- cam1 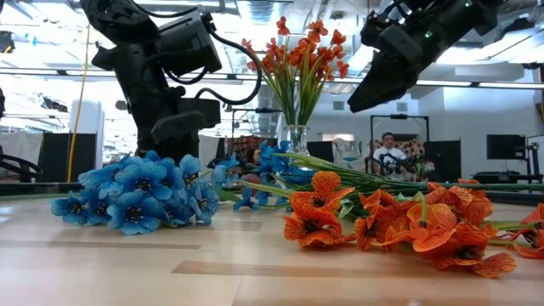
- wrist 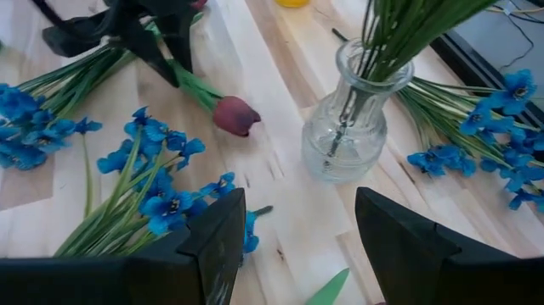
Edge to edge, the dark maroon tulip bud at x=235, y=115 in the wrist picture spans 4.4 cm.
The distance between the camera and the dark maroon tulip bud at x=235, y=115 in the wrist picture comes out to 27.5 cm.
